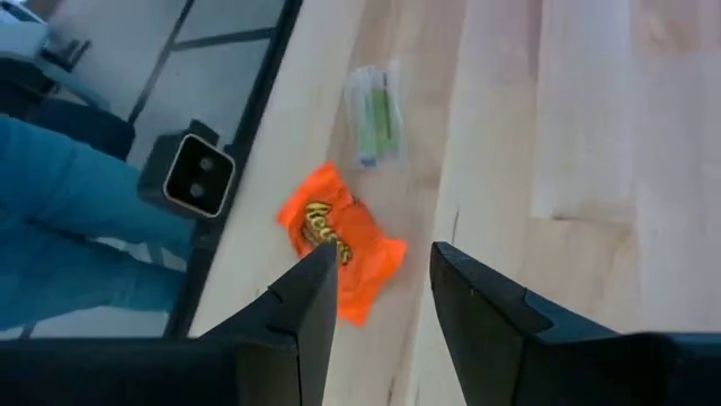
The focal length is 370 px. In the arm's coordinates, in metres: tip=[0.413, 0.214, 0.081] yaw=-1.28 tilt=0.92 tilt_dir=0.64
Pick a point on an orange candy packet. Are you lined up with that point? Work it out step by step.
Orange candy packet: at (323, 215)
Spot straight below the gripper: (451, 313)
Offset right in the image ≈ -0.058 m
Offset up in the image ≈ 0.052 m
Image right, in the arm's axes = (cos(yaw), sin(yaw)) = (cos(-1.28), sin(-1.28)) = (0.287, -0.958)
Image up, in the arm's axes = (-sin(yaw), cos(yaw)) = (0.958, 0.287)
Move = offset right * image right + offset up * image up = -0.058 * (0.287, -0.958) + 0.052 * (0.958, 0.287) = (0.033, 0.070) m
New position = tip + move = (0.413, 0.214) + (0.033, 0.070) = (0.446, 0.284) m
Length of the move = sqrt(0.033^2 + 0.070^2) = 0.077 m
Lined up (within 0.02 m)? 0.077 >= 0.02, so no
